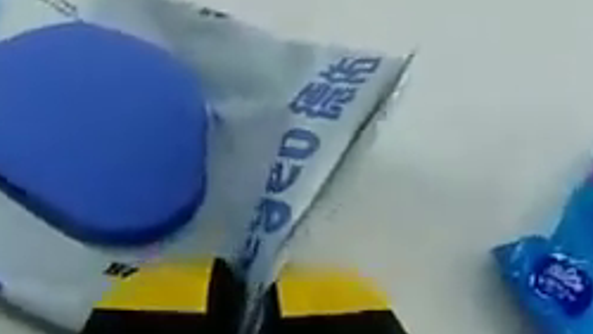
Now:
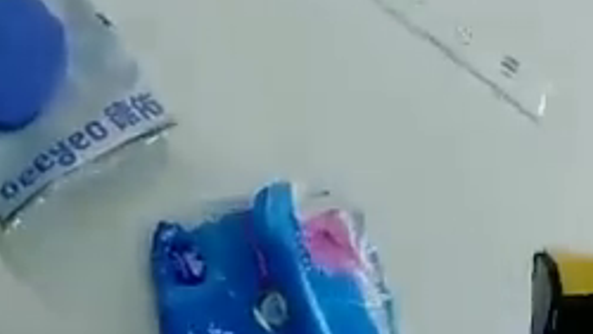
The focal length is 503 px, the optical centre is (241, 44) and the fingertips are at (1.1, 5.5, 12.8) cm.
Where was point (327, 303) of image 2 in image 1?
out of view
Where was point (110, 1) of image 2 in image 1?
out of view
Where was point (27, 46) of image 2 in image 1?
[128, 94]
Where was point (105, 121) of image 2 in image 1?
[304, 122]
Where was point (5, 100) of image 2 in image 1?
[141, 188]
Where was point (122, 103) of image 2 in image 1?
[312, 86]
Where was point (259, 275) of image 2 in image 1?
out of view
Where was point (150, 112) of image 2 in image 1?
[363, 73]
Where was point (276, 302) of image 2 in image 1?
out of view
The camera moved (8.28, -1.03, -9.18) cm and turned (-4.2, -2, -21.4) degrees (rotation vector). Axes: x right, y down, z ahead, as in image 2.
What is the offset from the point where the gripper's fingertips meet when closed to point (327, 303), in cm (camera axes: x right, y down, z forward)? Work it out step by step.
In image 1: out of view, so can't triangulate
Estimated depth: about 17.0 cm
Right of the camera: about 3.2 cm
Down from the camera: about 9.8 cm
Offset = (right, down, depth) - fingertips = (3.2, 9.8, 17.0) - (1.1, 5.5, 12.8) = (2.1, 4.3, 4.2) cm
Is that point where the fingertips would close? no
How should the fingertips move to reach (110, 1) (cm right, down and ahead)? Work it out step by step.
In image 1: out of view, so can't triangulate
Estimated depth: about 31.2 cm
Right of the camera: about -8.4 cm
Down from the camera: about -2.8 cm
Offset = (right, down, depth) - fingertips = (-8.4, -2.8, 31.2) - (1.1, 5.5, 12.8) = (-9.5, -8.3, 18.4) cm
Is that point where the fingertips would close? no
